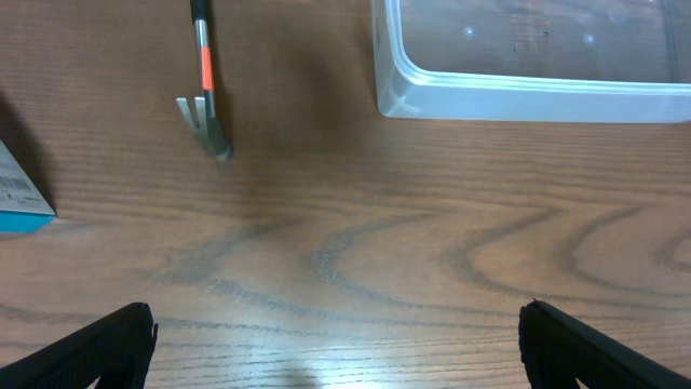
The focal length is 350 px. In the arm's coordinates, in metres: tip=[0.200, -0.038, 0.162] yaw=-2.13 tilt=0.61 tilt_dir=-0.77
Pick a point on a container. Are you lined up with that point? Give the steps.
Container: pixel (483, 59)
Going straight down, the gripper lands at: (313, 271)
Error right in the image ≈ 0.145 m
Error up in the image ≈ 0.181 m
Image right, in the arm's axes = (cos(yaw), sin(yaw)) = (cos(-2.13), sin(-2.13)) = (-0.531, -0.848)
Image up, in the arm's axes = (-sin(yaw), cos(yaw)) = (0.848, -0.531)
Move = error right × image right + error up × image up = 0.145 × (-0.531, -0.848) + 0.181 × (0.848, -0.531) = (0.076, -0.219) m
Target = tip + move = (0.200, -0.038) + (0.076, -0.219) = (0.276, -0.257) m
Distance to move = √(0.076² + (-0.219)²) = 0.232 m
Lined up (within 0.02 m)? 0.232 ≥ 0.02, so no
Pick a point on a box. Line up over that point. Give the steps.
Box: pixel (27, 214)
Going straight down, the gripper lands at: (313, 271)
Error right in the image ≈ -0.184 m
Error up in the image ≈ 0.037 m
Image right, in the arm's axes = (cos(yaw), sin(yaw)) = (cos(-2.13), sin(-2.13)) = (-0.531, -0.848)
Image up, in the arm's axes = (-sin(yaw), cos(yaw)) = (0.848, -0.531)
Move = error right × image right + error up × image up = -0.184 × (-0.531, -0.848) + 0.037 × (0.848, -0.531) = (0.129, 0.136) m
Target = tip + move = (0.200, -0.038) + (0.129, 0.136) = (0.329, 0.098) m
Distance to move = √(0.129² + 0.136²) = 0.187 m
Lined up before the move (within 0.02 m)? 0.187 ≥ 0.02, so no
